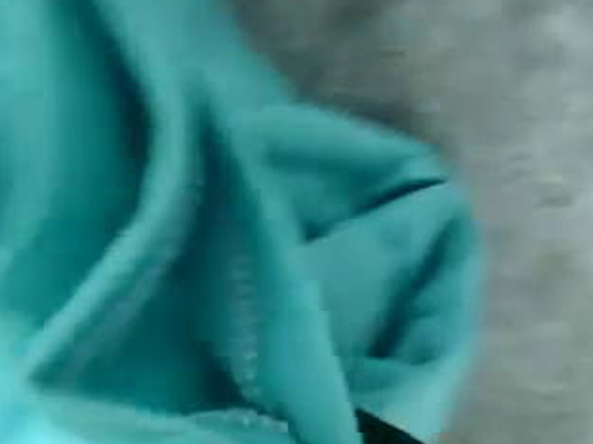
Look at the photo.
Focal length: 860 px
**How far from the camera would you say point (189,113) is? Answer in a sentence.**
I'd estimate 131 millimetres.

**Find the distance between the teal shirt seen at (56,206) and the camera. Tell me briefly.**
About 136 millimetres from the camera.

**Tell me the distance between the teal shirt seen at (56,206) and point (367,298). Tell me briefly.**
Straight line: 50 millimetres.

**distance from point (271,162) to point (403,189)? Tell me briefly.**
Around 24 millimetres, point to point.

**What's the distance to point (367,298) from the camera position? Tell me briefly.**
Roughly 141 millimetres from the viewpoint.

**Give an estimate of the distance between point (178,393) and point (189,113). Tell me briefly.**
Around 45 millimetres, point to point.

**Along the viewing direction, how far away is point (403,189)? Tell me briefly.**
Around 145 millimetres.

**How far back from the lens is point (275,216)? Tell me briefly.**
Around 129 millimetres.

